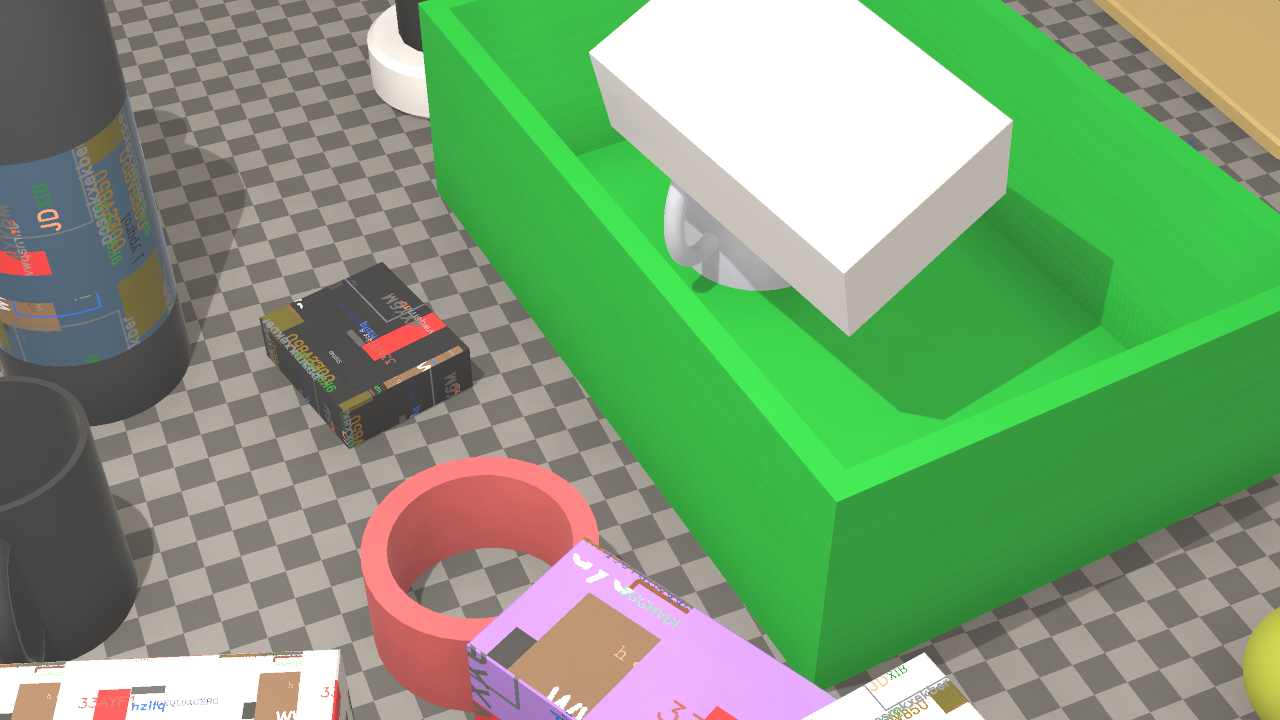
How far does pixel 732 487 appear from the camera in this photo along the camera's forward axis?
27.26 inches

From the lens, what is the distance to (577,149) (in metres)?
0.95

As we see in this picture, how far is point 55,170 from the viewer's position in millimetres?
702

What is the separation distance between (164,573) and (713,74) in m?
0.32

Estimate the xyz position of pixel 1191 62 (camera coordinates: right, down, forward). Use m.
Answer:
(0.329, -0.177, 1.003)

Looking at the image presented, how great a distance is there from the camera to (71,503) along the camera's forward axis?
0.66 m

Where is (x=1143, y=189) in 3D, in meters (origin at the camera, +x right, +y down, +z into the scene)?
(0.235, -0.079, 0.785)

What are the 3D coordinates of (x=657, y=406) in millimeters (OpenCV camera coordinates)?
(8, 20, 738)

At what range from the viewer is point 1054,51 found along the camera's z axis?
0.82m

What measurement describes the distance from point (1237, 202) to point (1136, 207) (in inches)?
2.57

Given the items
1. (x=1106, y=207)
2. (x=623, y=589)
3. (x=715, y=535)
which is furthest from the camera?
(x=1106, y=207)

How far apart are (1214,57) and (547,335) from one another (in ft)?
1.50

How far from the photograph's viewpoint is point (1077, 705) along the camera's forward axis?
0.69 meters

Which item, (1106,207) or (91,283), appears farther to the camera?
(1106,207)

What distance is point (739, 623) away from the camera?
28.27 inches

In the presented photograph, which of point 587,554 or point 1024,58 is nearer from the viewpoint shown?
point 587,554

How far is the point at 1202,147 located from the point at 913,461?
17.12 inches

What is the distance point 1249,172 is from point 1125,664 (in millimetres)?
364

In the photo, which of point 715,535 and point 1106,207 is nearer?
point 715,535

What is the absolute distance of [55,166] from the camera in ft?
2.30

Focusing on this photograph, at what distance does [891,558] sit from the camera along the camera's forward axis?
2.143 ft

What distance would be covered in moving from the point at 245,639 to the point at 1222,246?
0.46 metres

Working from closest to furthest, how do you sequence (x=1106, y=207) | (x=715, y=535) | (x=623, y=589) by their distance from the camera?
(x=623, y=589)
(x=715, y=535)
(x=1106, y=207)
